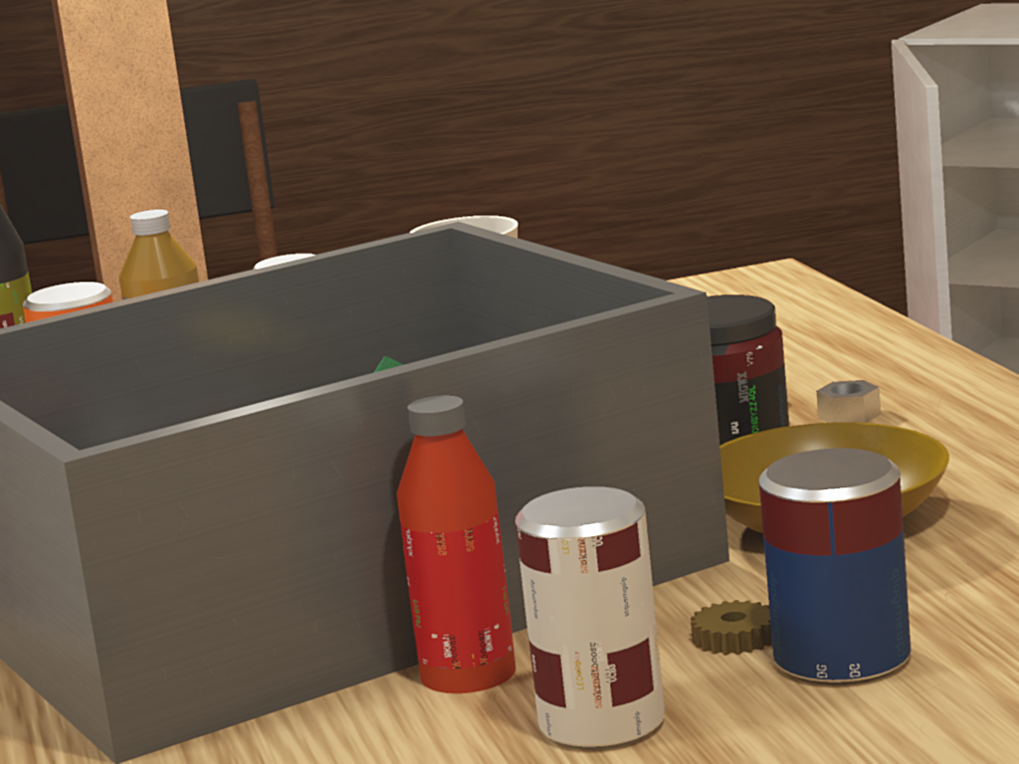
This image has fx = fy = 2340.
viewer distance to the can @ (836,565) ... 1.21 m.
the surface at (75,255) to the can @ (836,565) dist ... 3.50 m.
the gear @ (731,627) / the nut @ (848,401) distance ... 0.39 m.
